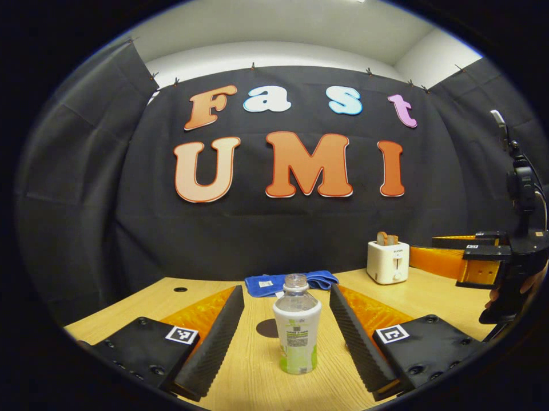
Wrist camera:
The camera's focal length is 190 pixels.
What's the camera's distance to the spot at pixel x=145, y=258? Answer: Roughly 26.6 inches.
In three-dimensional space, how far apart are the spot at pixel x=140, y=172 and the spot at pixel x=392, y=115? Answer: Roughly 54.4 inches.
How far from the camera would you say the spot at pixel x=140, y=172 is? Answer: Roughly 28.1 inches.
